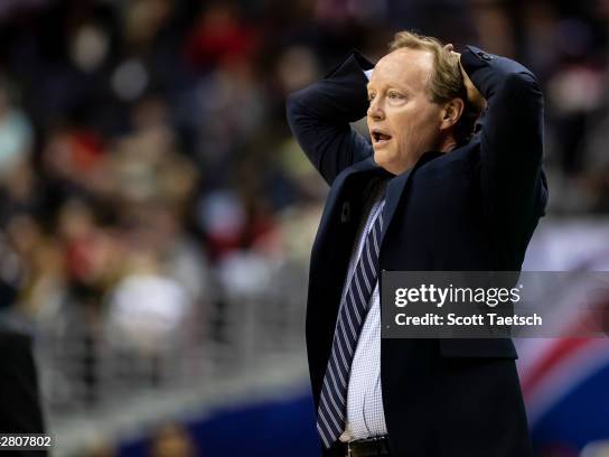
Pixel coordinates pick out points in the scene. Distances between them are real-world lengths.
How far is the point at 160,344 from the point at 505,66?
12388 millimetres

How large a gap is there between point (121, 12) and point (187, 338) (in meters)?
8.04

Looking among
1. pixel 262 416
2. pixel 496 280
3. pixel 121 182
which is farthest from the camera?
pixel 121 182

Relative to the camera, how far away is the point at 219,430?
18.8 m

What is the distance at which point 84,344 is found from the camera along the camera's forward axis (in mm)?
19680

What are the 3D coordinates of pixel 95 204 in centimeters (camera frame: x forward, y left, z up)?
(2223, 155, 18)

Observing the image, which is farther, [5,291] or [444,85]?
[5,291]

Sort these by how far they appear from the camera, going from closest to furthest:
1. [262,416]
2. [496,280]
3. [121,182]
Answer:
[496,280] → [262,416] → [121,182]

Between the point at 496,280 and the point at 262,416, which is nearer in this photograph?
the point at 496,280

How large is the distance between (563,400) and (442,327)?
10.3 metres

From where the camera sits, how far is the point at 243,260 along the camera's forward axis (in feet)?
68.3

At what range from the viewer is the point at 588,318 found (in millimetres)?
14040

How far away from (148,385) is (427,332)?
12245 mm

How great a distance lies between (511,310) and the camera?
749 centimetres

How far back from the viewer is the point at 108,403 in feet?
64.6

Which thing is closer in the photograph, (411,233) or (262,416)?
(411,233)

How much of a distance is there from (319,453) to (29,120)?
27.5 feet

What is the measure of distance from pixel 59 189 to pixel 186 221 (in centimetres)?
157

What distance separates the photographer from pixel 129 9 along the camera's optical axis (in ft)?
87.7

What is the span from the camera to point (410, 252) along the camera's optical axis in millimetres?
7475

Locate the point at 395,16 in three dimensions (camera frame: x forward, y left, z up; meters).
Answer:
(24.04, -0.73, 1.71)

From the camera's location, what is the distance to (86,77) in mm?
25620

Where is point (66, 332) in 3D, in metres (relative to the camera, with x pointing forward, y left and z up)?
(19.70, 1.57, -0.68)
